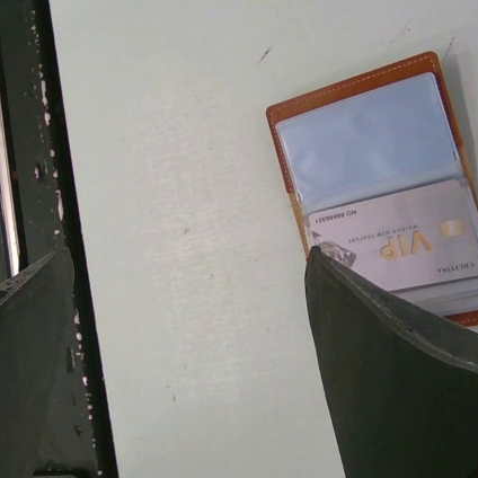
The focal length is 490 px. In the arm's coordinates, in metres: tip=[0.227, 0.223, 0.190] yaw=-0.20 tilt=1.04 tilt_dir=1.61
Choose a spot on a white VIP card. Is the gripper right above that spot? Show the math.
White VIP card: pixel (401, 238)
Where the gripper would land: (293, 260)
Offset right in the image: about 0.066 m
Offset up in the image: about 0.012 m
Image right, in the arm's axes = (cos(yaw), sin(yaw)) = (cos(-0.20), sin(-0.20)) = (0.980, -0.199)
Image up, in the arm's axes = (-sin(yaw), cos(yaw)) = (0.199, 0.980)
Move = offset right * image right + offset up * image up = 0.066 * (0.980, -0.199) + 0.012 * (0.199, 0.980) = (0.067, -0.001) m
New position = tip + move = (0.227, 0.223) + (0.067, -0.001) = (0.294, 0.222) m
Length of the move = sqrt(0.067^2 + (-0.001)^2) = 0.067 m
Lined up (within 0.02 m)? 0.067 >= 0.02, so no
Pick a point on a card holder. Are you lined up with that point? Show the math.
Card holder: pixel (369, 144)
Where the gripper would land: (293, 260)
Offset right in the image: about 0.050 m
Offset up in the image: about 0.068 m
Image right, in the arm's axes = (cos(yaw), sin(yaw)) = (cos(-0.20), sin(-0.20)) = (0.980, -0.199)
Image up, in the arm's axes = (-sin(yaw), cos(yaw)) = (0.199, 0.980)
Move = offset right * image right + offset up * image up = 0.050 * (0.980, -0.199) + 0.068 * (0.199, 0.980) = (0.063, 0.057) m
New position = tip + move = (0.227, 0.223) + (0.063, 0.057) = (0.290, 0.280) m
Length of the move = sqrt(0.063^2 + 0.057^2) = 0.085 m
Lined up (within 0.02 m)? 0.085 >= 0.02, so no
